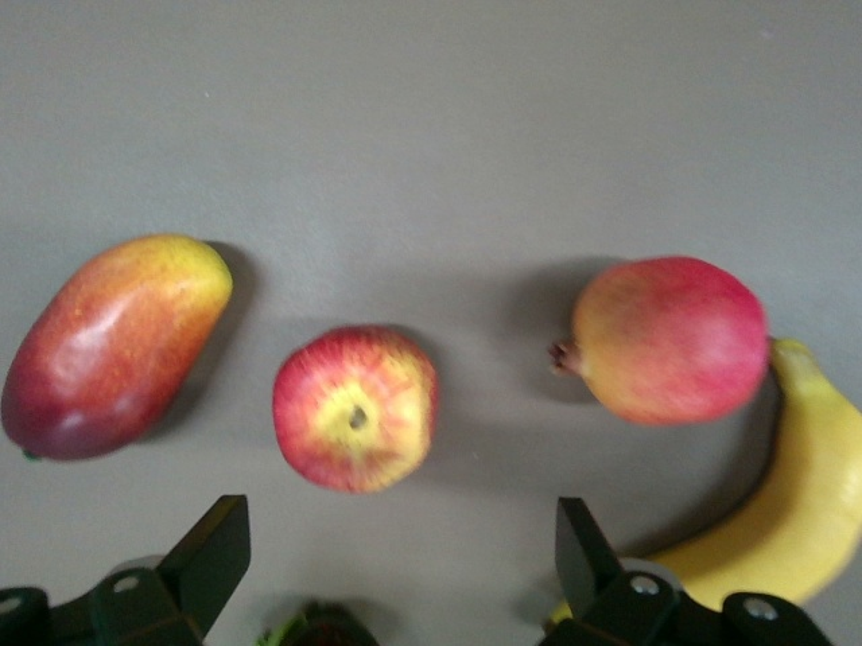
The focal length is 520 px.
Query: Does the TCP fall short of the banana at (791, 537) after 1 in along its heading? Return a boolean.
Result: true
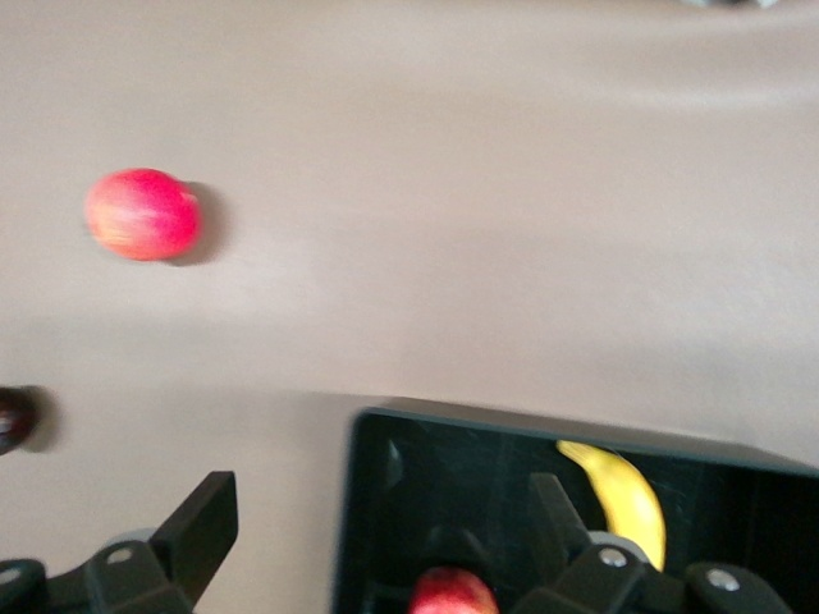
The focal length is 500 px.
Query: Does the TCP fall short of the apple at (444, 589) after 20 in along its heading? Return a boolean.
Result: false
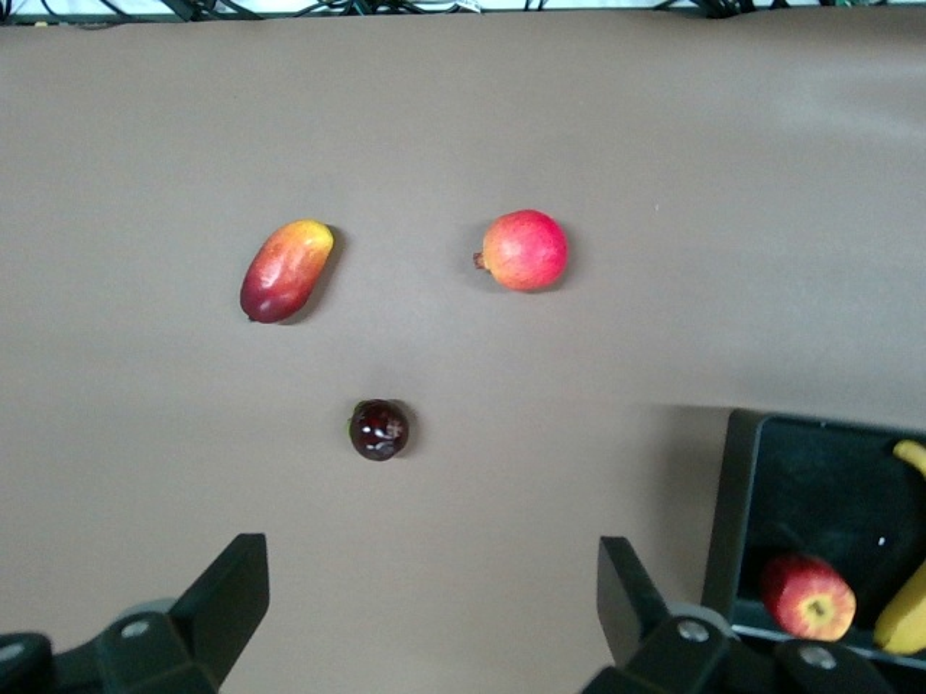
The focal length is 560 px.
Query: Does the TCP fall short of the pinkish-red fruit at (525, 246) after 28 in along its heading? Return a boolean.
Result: false
